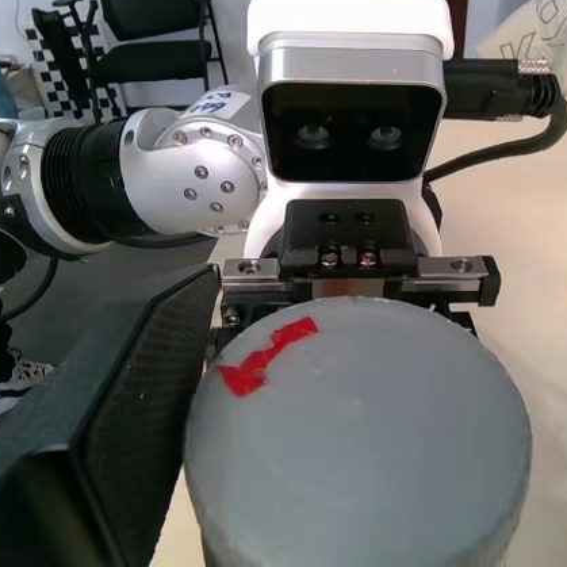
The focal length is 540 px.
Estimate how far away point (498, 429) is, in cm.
7.2
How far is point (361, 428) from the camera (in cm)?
7.1
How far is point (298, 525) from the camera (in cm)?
6.2
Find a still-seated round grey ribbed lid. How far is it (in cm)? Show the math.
Location: (359, 437)
Edges: (187, 432), (529, 432)
Size in pixels = 529 − 187 = 342 px
Actual size ≈ 4.5 cm
Depth = focal length × actual size / size in pixels = 540 × 4.5 / 342 = 7.1 cm
